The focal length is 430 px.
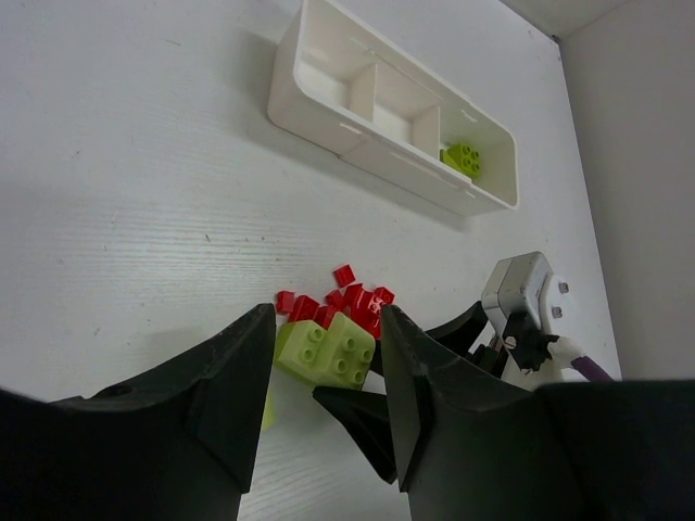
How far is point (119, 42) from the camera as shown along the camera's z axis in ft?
0.936

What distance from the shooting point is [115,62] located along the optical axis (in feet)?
0.922

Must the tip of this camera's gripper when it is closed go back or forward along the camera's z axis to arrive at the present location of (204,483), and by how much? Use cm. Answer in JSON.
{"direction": "back", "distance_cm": 7.3}

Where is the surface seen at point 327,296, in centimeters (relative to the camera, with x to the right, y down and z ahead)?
(-1.8, 2.5, 34.9)

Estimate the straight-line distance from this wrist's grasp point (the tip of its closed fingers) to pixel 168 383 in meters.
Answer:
0.076

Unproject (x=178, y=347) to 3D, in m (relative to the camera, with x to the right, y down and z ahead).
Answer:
(-0.111, 0.053, 0.273)

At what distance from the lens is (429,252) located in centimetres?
44.3

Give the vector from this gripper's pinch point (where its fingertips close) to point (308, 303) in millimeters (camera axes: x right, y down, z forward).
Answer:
(-26, 12, 179)

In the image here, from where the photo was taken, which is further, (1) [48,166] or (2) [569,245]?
(2) [569,245]

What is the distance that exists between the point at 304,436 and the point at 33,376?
0.178m

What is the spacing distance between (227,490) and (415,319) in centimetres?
33.4

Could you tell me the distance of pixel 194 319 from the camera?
28.3 cm

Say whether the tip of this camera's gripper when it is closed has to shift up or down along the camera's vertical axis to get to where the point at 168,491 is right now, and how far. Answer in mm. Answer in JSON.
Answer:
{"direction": "down", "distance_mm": 18}

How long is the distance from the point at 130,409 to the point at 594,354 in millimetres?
724

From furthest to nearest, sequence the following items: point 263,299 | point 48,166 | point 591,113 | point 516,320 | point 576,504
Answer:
point 591,113
point 263,299
point 48,166
point 516,320
point 576,504

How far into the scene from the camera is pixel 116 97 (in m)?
0.277

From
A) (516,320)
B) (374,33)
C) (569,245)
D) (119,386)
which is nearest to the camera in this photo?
(119,386)

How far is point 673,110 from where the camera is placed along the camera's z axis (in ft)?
2.212

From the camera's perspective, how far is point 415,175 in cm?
39.9

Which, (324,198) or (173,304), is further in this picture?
(324,198)

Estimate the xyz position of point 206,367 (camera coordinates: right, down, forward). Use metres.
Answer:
(-0.030, 0.021, 0.088)

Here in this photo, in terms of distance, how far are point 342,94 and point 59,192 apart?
253mm

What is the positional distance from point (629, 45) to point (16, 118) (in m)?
0.882

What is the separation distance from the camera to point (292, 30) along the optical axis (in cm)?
32.0

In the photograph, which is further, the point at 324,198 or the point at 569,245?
the point at 569,245

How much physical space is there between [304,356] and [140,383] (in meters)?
0.214

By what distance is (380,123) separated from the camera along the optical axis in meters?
0.428
